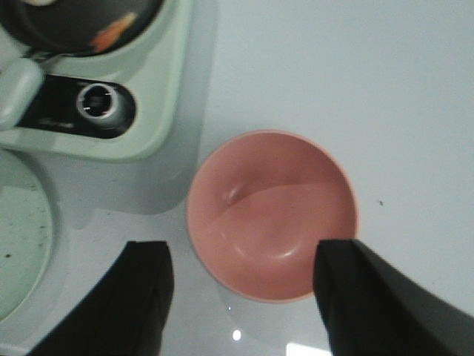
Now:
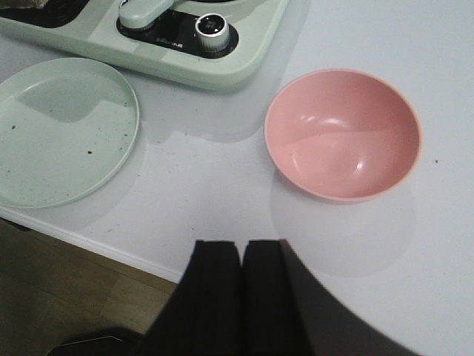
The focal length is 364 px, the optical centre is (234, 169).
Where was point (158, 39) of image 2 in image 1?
[41, 121]
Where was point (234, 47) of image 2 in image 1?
[133, 118]
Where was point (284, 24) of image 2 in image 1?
[195, 44]
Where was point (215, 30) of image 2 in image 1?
[103, 112]
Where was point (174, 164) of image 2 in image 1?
[103, 251]
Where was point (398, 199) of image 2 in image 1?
hidden
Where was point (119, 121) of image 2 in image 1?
[31, 210]
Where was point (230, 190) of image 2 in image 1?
hidden
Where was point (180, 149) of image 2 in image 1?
[106, 231]
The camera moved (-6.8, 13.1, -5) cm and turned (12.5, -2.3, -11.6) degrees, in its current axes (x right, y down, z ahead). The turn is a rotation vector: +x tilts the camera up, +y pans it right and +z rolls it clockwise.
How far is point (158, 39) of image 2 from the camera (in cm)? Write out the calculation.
Same point in image 1: (41, 121)
Lens distortion: small
Without the rotation = (41, 121) rotated by (-12.5, 2.3, 11.6) degrees = (67, 165)
Parallax in y = 165 - 39 = 126 px
Pixels from centre = 165 - 169 = -4 px
Depth = (focal length * move down - pixels from centre * move ahead) / parallax = (364 * 13.1 - (-4) * (-5)) / 126 = (4768.4 - 20) / 126 = 4748.4 / 126 = 37.7 cm
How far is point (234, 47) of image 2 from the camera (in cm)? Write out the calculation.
Same point in image 1: (133, 118)
Lens distortion: small
Without the rotation = (133, 118) rotated by (-12.5, 2.3, 11.6) degrees = (154, 180)
Parallax in y = 180 - 47 = 133 px
Pixels from centre = 180 - 169 = 11 px
Depth = (focal length * move down - pixels from centre * move ahead) / parallax = (364 * 13.1 - 11 * (-5)) / 133 = (4768.4 - (-55)) / 133 = 4823.4 / 133 = 36.3 cm
